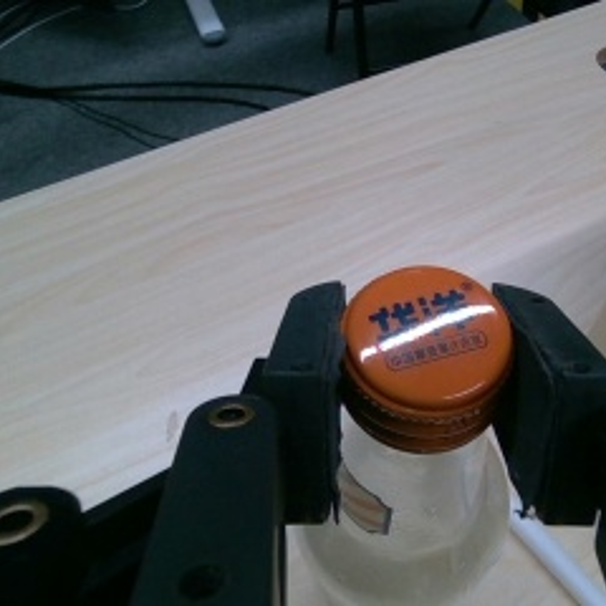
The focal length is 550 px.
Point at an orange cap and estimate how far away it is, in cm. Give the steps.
Pixel: (425, 321)
Endpoints: (427, 268), (427, 450)
Size in the image = 450 - 268 = 182 px
Real size: about 3.2 cm
Distance from the camera = focal length * real size / size in the image = 550 * 3.2 / 182 = 9.7 cm
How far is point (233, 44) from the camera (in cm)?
155.1
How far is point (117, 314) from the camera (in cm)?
33.6
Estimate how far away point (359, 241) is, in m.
0.365
